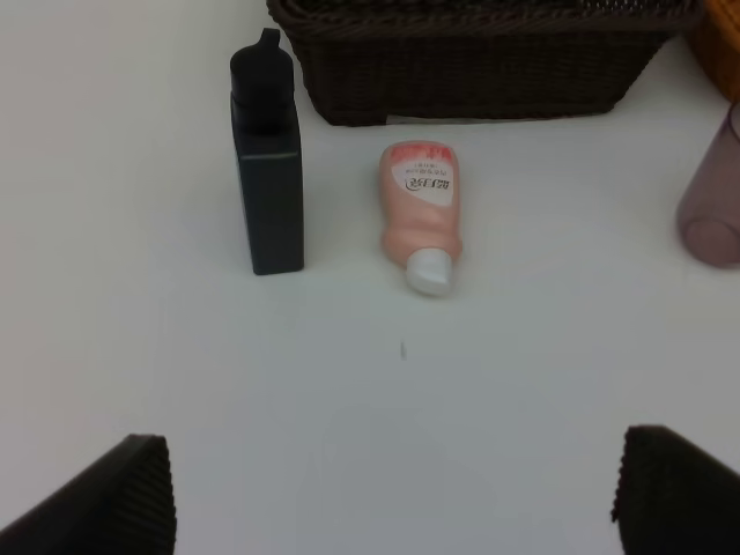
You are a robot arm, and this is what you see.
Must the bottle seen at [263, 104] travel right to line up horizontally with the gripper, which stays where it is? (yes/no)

yes

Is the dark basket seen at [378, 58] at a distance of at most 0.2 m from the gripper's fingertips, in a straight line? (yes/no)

no

